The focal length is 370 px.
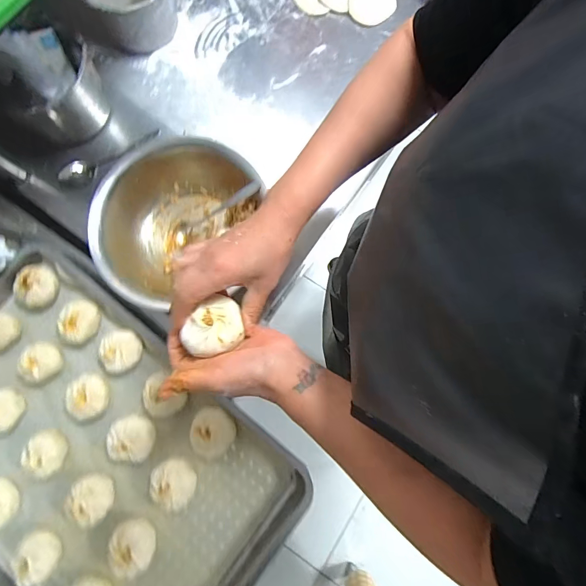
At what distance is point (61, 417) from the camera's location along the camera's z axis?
592mm

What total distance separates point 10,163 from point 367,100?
62.2cm

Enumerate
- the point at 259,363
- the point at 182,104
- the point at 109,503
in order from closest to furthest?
1. the point at 259,363
2. the point at 109,503
3. the point at 182,104

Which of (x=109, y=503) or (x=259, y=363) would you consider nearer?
(x=259, y=363)

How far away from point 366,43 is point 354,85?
1.477 ft

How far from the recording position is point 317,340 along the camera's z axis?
1358mm

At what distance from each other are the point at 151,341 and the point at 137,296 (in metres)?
0.08

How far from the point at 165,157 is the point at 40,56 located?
10.11 inches

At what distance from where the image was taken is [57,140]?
0.63 metres

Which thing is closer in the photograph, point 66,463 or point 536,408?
point 536,408

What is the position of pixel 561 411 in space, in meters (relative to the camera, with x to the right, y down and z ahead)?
(0.120, 0.052, 0.174)

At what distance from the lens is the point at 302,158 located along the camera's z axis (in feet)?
1.18

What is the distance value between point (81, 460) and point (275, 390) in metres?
0.41

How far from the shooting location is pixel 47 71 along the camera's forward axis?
560 millimetres

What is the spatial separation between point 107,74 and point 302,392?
2.307ft

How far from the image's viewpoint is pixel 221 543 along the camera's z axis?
59.2 cm

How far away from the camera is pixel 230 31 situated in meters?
0.68

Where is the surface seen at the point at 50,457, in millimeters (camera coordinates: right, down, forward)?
(-349, 232, 559)

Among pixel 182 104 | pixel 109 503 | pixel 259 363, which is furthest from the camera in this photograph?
pixel 182 104

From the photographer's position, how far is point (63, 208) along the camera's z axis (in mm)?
678

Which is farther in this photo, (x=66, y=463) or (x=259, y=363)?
(x=66, y=463)

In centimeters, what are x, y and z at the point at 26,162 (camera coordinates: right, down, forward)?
(-48.9, -24.1, 64.9)

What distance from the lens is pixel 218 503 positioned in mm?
586
